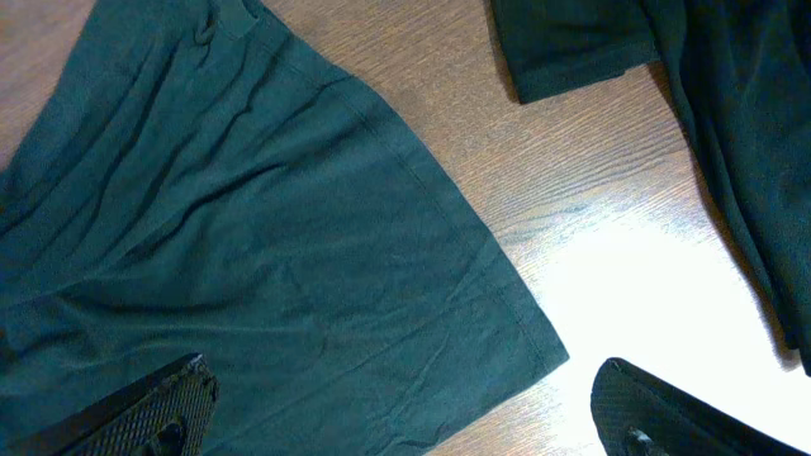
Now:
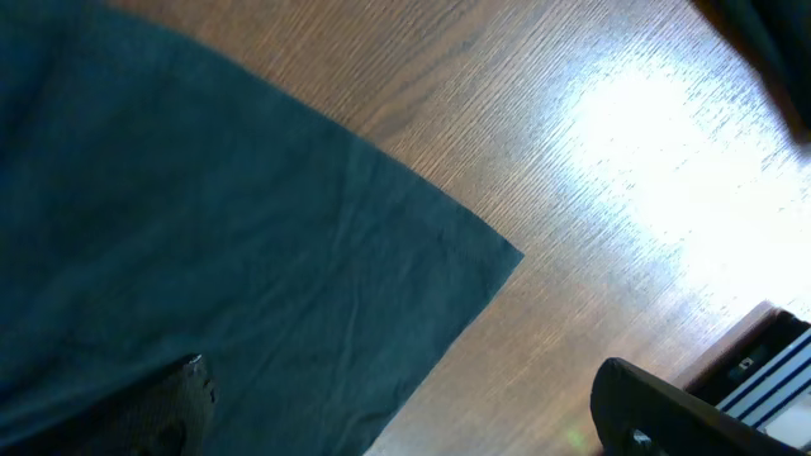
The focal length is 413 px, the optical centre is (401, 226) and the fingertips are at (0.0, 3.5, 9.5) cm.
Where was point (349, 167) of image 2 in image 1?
[480, 252]
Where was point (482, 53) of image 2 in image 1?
[584, 217]
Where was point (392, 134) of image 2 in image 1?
[513, 243]
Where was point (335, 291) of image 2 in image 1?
[433, 330]
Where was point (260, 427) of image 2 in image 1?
[329, 414]
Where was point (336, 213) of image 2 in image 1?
[460, 277]
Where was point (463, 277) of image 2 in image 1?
[522, 356]
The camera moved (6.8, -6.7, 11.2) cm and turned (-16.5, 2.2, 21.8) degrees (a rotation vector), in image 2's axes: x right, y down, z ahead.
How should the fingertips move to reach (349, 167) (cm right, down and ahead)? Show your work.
Match in image 1: (480, 252)
Lens distortion: small
Without the rotation = (480, 252) rotated by (16.5, -2.2, -21.8) degrees = (447, 105)
Parallax in x = 447 − 349 = 98 px
Pixels from centre = 447 − 401 = 46 px
Depth = (focal length × move right − pixels from centre × move ahead) / parallax = (413 × 6.8 − 46 × 11.2) / 98 = (2808.4 − 515.2) / 98 = 2293.2 / 98 = 23.4 cm
Right of the camera = (x − centre x) × depth / focal length = (349 − 401) × 23.4 / 413 = -2.9 cm
Down from the camera = (y − centre y) × depth / focal length = (167 − 226) × 23.4 / 413 = -3.3 cm
Offset = (right, down, depth) − fingertips = (-2.9, -3.3, 23.4) − (0.0, 3.5, 9.5) = (-2.9, -6.8, 13.9) cm
Between the fingers? no
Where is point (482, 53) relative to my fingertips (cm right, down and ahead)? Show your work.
Match in image 1: (584, 217)
Lens distortion: small
Without the rotation = (584, 217) rotated by (16.5, -2.2, -21.8) degrees = (538, 28)
Parallax in x = 538 − 482 = 56 px
Pixels from centre = 538 − 401 = 137 px
Depth = (focal length × move right − pixels from centre × move ahead) / parallax = (413 × 6.8 − 137 × 11.2) / 56 = (2808.4 − 1534.4) / 56 = 1274 / 56 = 22.8 cm
Right of the camera = (x − centre x) × depth / focal length = (482 − 401) × 22.8 / 413 = 4.5 cm
Down from the camera = (y − centre y) × depth / focal length = (53 − 226) × 22.8 / 413 = -9.6 cm
Offset = (right, down, depth) − fingertips = (4.5, -9.6, 22.8) − (0.0, 3.5, 9.5) = (4.5, -13.1, 13.3) cm
Between the fingers? no
